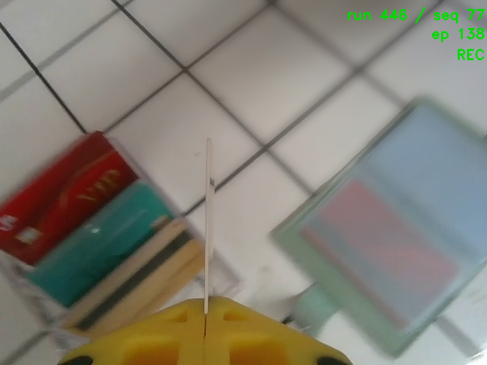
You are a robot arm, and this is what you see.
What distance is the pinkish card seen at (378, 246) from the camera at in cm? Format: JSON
{"answer_cm": 24.0}

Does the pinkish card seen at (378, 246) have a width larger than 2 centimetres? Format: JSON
{"answer": true}

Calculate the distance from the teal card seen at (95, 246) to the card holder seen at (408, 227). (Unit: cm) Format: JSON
{"answer_cm": 20.2}

